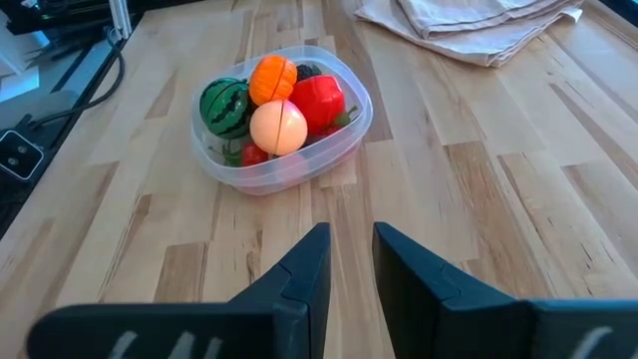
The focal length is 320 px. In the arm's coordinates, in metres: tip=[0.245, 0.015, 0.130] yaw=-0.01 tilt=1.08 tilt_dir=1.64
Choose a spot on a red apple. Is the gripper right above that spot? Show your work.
Red apple: at (317, 100)
Going straight down, the gripper lands at: (372, 343)
Gap right in the image ≈ -0.030 m
Gap up in the image ≈ 0.189 m
Image right, in the arm's axes = (cos(yaw), sin(yaw)) = (cos(-0.01), sin(-0.01)) = (1.000, -0.010)
Image up, in the arm's axes = (-sin(yaw), cos(yaw)) = (0.010, 1.000)
Move = gap right · image right + gap up · image up = -0.030 · (1.000, -0.010) + 0.189 · (0.010, 1.000) = (-0.028, 0.189) m
Goal = tip + move = (0.245, 0.015) + (-0.028, 0.189) = (0.217, 0.204) m
Length of the move = √((-0.028)² + 0.189²) = 0.191 m
Lined up (within 0.02 m)? 0.191 ≥ 0.02, so no
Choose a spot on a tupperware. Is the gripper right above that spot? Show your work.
Tupperware: at (279, 179)
Going straight down, the gripper lands at: (372, 343)
Gap right in the image ≈ -0.063 m
Gap up in the image ≈ 0.116 m
Image right, in the arm's axes = (cos(yaw), sin(yaw)) = (cos(-0.01), sin(-0.01)) = (1.000, -0.010)
Image up, in the arm's axes = (-sin(yaw), cos(yaw)) = (0.010, 1.000)
Move = gap right · image right + gap up · image up = -0.063 · (1.000, -0.010) + 0.116 · (0.010, 1.000) = (-0.062, 0.117) m
Goal = tip + move = (0.245, 0.015) + (-0.062, 0.117) = (0.183, 0.132) m
Length of the move = √((-0.062)² + 0.117²) = 0.132 m
Lined up (within 0.02 m)? 0.132 ≥ 0.02, so no
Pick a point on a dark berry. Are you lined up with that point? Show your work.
Dark berry: at (307, 73)
Going straight down, the gripper lands at: (372, 343)
Gap right in the image ≈ -0.039 m
Gap up in the image ≈ 0.229 m
Image right, in the arm's axes = (cos(yaw), sin(yaw)) = (cos(-0.01), sin(-0.01)) = (1.000, -0.010)
Image up, in the arm's axes = (-sin(yaw), cos(yaw)) = (0.010, 1.000)
Move = gap right · image right + gap up · image up = -0.039 · (1.000, -0.010) + 0.229 · (0.010, 1.000) = (-0.037, 0.229) m
Goal = tip + move = (0.245, 0.015) + (-0.037, 0.229) = (0.208, 0.244) m
Length of the move = √((-0.037)² + 0.229²) = 0.232 m
Lined up (within 0.02 m)? 0.232 ≥ 0.02, so no
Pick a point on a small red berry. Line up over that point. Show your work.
Small red berry: at (254, 155)
Going straight down, the gripper lands at: (372, 343)
Gap right in the image ≈ -0.092 m
Gap up in the image ≈ 0.153 m
Image right, in the arm's axes = (cos(yaw), sin(yaw)) = (cos(-0.01), sin(-0.01)) = (1.000, -0.010)
Image up, in the arm's axes = (-sin(yaw), cos(yaw)) = (0.010, 1.000)
Move = gap right · image right + gap up · image up = -0.092 · (1.000, -0.010) + 0.153 · (0.010, 1.000) = (-0.090, 0.154) m
Goal = tip + move = (0.245, 0.015) + (-0.090, 0.154) = (0.155, 0.169) m
Length of the move = √((-0.090)² + 0.154²) = 0.178 m
Already lined up (within 0.02 m)? 0.178 ≥ 0.02, so no
